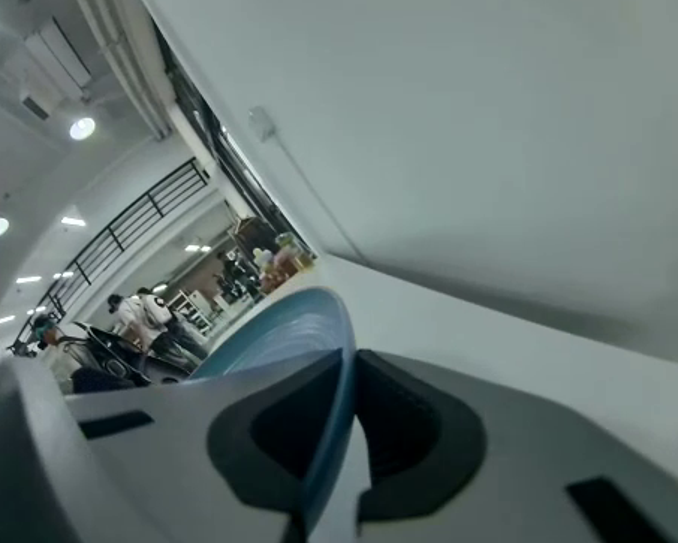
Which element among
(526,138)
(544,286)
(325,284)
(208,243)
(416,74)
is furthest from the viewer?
(208,243)

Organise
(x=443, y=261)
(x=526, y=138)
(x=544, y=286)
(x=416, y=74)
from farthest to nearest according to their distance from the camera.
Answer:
(x=443, y=261) → (x=544, y=286) → (x=416, y=74) → (x=526, y=138)

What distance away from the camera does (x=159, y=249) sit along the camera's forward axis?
4458 mm

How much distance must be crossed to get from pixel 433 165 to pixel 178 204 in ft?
18.983

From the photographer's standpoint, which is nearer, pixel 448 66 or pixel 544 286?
pixel 448 66

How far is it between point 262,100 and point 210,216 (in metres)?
5.105

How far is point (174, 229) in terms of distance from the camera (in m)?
4.521

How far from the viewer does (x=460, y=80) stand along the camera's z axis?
16.2cm

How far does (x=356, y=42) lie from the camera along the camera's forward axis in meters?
0.207

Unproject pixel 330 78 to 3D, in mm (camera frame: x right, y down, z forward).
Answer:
(-21, -317, 292)

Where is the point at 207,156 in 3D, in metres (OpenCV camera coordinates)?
(-2.733, -2.246, 3.884)

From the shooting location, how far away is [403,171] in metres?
0.333

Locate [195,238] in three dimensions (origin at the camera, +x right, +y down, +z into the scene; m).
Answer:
(-3.336, -0.679, 4.753)

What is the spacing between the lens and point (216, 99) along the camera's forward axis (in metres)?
0.742

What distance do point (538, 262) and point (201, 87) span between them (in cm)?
131.3

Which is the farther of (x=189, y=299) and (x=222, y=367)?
(x=189, y=299)

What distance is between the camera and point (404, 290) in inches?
14.36

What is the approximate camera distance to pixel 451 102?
18.9cm

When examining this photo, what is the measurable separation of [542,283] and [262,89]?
0.734m

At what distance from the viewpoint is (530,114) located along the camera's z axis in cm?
13.5

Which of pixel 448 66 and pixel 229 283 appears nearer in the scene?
pixel 448 66

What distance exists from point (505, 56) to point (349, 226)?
21.90 inches

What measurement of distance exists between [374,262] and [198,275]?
17.962ft
